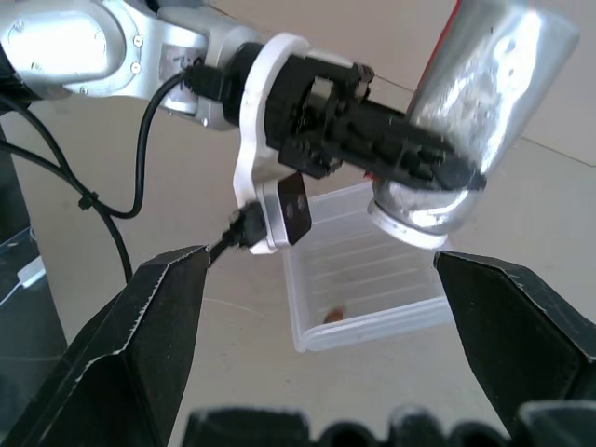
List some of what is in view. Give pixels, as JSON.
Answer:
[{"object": "box", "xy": [364, 278]}]

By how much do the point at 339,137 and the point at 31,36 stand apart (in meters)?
0.18

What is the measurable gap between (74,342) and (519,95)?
0.18m

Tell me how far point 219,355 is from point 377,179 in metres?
0.17

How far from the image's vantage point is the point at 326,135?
0.18 metres

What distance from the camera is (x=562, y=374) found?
0.201ft

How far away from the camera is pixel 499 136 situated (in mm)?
163

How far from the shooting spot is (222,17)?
7.91 inches

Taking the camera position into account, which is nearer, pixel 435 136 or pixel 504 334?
pixel 504 334

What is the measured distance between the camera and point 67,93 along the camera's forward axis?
0.22 m

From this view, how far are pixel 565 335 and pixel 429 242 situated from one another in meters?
0.13

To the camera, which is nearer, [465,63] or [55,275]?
[465,63]

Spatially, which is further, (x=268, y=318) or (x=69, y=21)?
(x=268, y=318)

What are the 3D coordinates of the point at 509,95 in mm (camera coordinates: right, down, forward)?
(90, -54, 155)

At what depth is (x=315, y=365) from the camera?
244 mm

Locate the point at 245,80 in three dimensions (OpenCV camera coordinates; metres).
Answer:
(-0.027, -0.074, 0.190)

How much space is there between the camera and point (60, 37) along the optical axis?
19.2 centimetres

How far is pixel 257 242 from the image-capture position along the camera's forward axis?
211 millimetres
